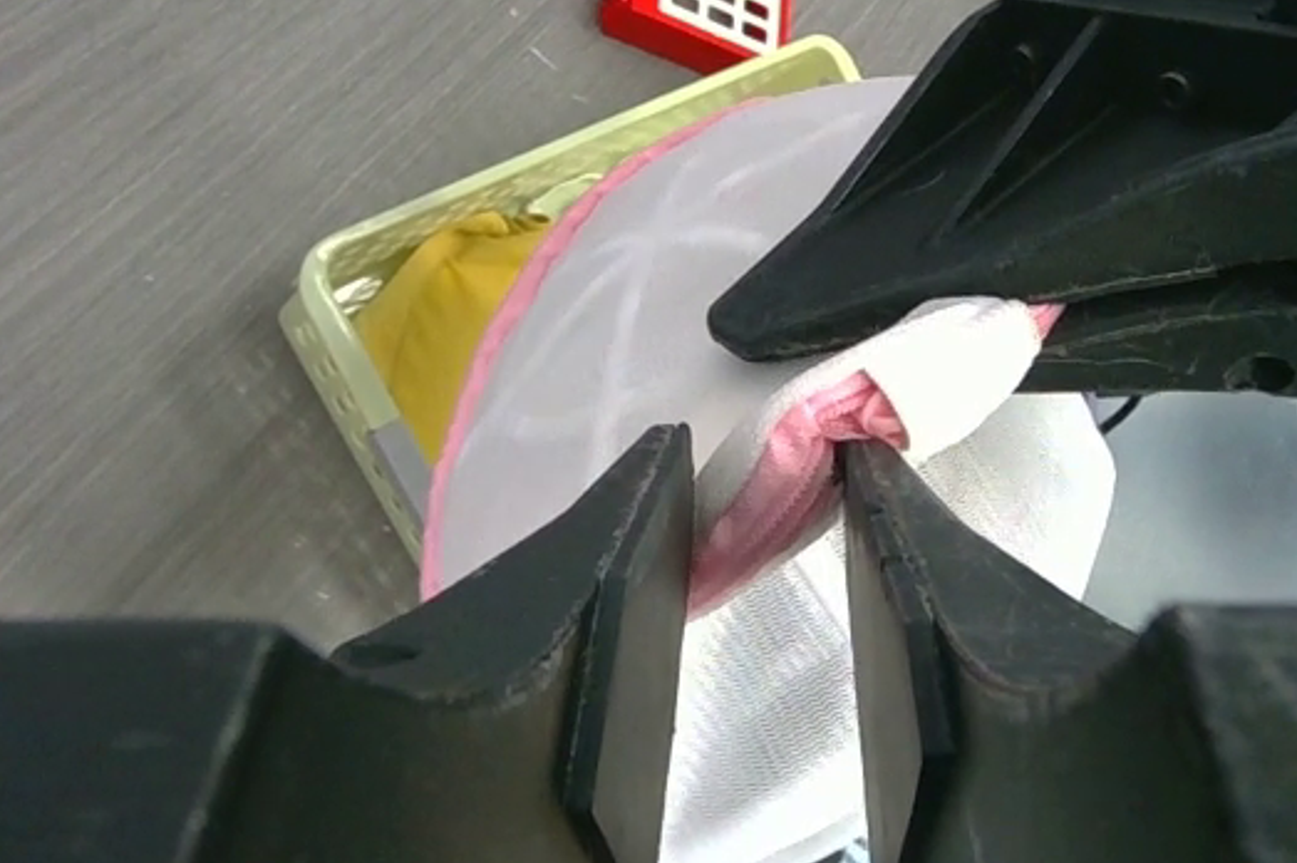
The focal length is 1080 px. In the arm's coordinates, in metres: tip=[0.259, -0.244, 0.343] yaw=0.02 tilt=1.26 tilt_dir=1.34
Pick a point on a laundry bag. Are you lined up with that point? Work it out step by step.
Laundry bag: pixel (601, 360)
Spot straight below the gripper: (251, 569)
Offset right in the picture ≈ -0.001 m
Offset up in the picture ≈ 0.022 m
Picture right, in the arm's axes = (cos(yaw), sin(yaw)) = (cos(0.02), sin(0.02)) = (1.000, 0.020)
Picture up, in the arm's axes = (-sin(yaw), cos(yaw)) = (-0.020, 1.000)
Move = offset right · picture right + offset up · picture up = -0.001 · (1.000, 0.020) + 0.022 · (-0.020, 1.000) = (-0.001, 0.022) m
Target = tip + move = (0.259, -0.244) + (-0.001, 0.022) = (0.258, -0.222) m
Length of the move = √((-0.001)² + 0.022²) = 0.022 m
Lined up (within 0.02 m)? 0.022 ≥ 0.02, so no
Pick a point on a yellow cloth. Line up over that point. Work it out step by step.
Yellow cloth: pixel (427, 316)
Spot straight below the gripper: (251, 569)
Offset right in the picture ≈ 0.047 m
Offset up in the picture ≈ 0.101 m
Picture right, in the arm's axes = (cos(yaw), sin(yaw)) = (cos(0.02), sin(0.02)) = (1.000, 0.020)
Picture up, in the arm's axes = (-sin(yaw), cos(yaw)) = (-0.020, 1.000)
Move = offset right · picture right + offset up · picture up = 0.047 · (1.000, 0.020) + 0.101 · (-0.020, 1.000) = (0.045, 0.102) m
Target = tip + move = (0.259, -0.244) + (0.045, 0.102) = (0.304, -0.142) m
Length of the move = √(0.045² + 0.102²) = 0.111 m
Lined up to begin with (within 0.02 m)? 0.111 ≥ 0.02, so no
